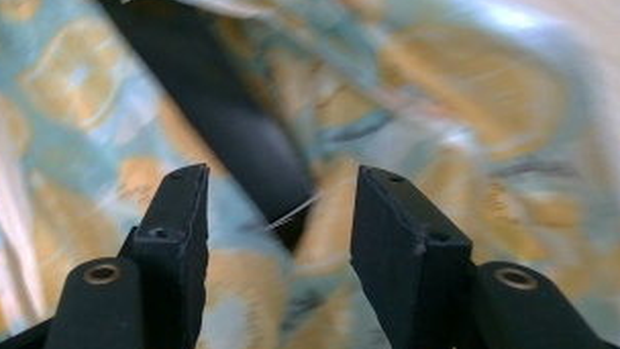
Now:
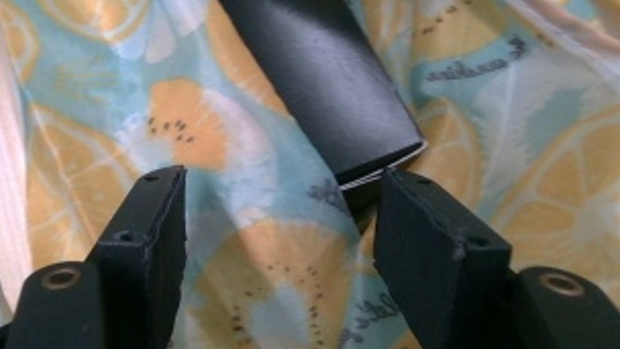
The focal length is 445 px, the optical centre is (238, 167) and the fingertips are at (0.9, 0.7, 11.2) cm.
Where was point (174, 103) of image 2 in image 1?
[139, 172]
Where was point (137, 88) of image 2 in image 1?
[109, 163]
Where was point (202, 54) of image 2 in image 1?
[159, 136]
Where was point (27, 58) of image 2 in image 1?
[25, 138]
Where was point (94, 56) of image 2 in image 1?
[74, 139]
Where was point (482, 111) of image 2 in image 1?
[369, 159]
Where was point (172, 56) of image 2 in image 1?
[135, 139]
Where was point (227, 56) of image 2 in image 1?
[177, 136]
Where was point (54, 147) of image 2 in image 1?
[51, 200]
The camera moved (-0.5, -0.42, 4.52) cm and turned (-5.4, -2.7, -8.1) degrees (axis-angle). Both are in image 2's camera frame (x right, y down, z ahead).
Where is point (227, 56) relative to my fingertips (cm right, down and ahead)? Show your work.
Same point in image 1: (177, 136)
Lens distortion: too large to triangulate
Depth by eye ~ 12.8 cm
Right of the camera = (x - centre x) * depth / focal length = (227 - 238) * 12.8 / 445 = -0.3 cm
Down from the camera = (y - centre y) * depth / focal length = (56 - 167) * 12.8 / 445 = -3.2 cm
From the fingertips = (right, down, depth) - fingertips = (-0.3, -3.2, 12.8) - (0.9, 0.7, 11.2) = (-1.2, -3.9, 1.6) cm
Between the fingers? no
